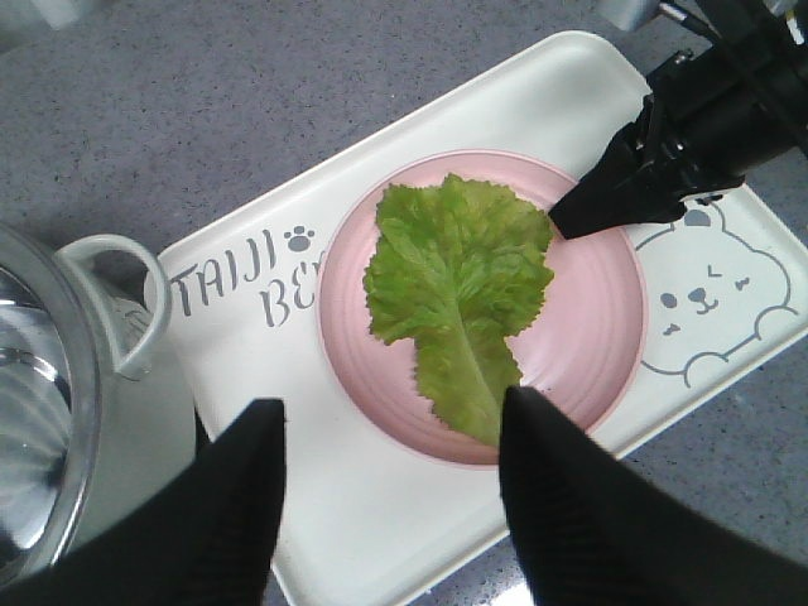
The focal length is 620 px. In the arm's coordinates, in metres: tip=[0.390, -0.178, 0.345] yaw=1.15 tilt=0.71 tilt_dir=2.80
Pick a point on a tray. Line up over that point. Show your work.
Tray: at (383, 520)
Going straight down, the gripper lands at: (408, 469)
Gap right in the image ~ -0.015 m
Gap up in the image ~ -0.028 m
Image right, in the arm's axes = (cos(yaw), sin(yaw)) = (cos(1.15), sin(1.15)) = (0.408, 0.913)
Image up, in the arm's axes = (-sin(yaw), cos(yaw)) = (-0.913, 0.408)
Move = gap right * image right + gap up * image up = -0.015 * (0.408, 0.913) + (-0.028) * (-0.913, 0.408) = (0.019, -0.025) m
Target = tip + move = (0.390, -0.178) + (0.019, -0.025) = (0.409, -0.203) m
Length of the move = sqrt(0.019**2 + (-0.025)**2) = 0.031 m
Lined up before moving (within 0.02 m)? 0.031 >= 0.02, so no
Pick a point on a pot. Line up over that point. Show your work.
Pot: at (99, 423)
Going straight down, the gripper lands at: (408, 469)
Gap right in the image ~ -0.126 m
Gap up in the image ~ 0.015 m
Image right, in the arm's axes = (cos(yaw), sin(yaw)) = (cos(1.15), sin(1.15)) = (0.408, 0.913)
Image up, in the arm's axes = (-sin(yaw), cos(yaw)) = (-0.913, 0.408)
Move = gap right * image right + gap up * image up = -0.126 * (0.408, 0.913) + 0.015 * (-0.913, 0.408) = (-0.065, -0.109) m
Target = tip + move = (0.390, -0.178) + (-0.065, -0.109) = (0.325, -0.287) m
Length of the move = sqrt((-0.065)**2 + (-0.109)**2) = 0.127 m
Lined up before moving (within 0.02 m)? 0.127 >= 0.02, so no
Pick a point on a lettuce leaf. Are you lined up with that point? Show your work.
Lettuce leaf: at (458, 277)
Going straight down, the gripper lands at: (408, 469)
Gap right in the image ~ 0.034 m
Gap up in the image ~ 0.114 m
Image right, in the arm's axes = (cos(yaw), sin(yaw)) = (cos(1.15), sin(1.15)) = (0.408, 0.913)
Image up, in the arm's axes = (-sin(yaw), cos(yaw)) = (-0.913, 0.408)
Move = gap right * image right + gap up * image up = 0.034 * (0.408, 0.913) + 0.114 * (-0.913, 0.408) = (-0.090, 0.078) m
Target = tip + move = (0.390, -0.178) + (-0.090, 0.078) = (0.300, -0.100) m
Length of the move = sqrt((-0.090)**2 + 0.078**2) = 0.119 m
Lined up (within 0.02 m)? 0.119 >= 0.02, so no
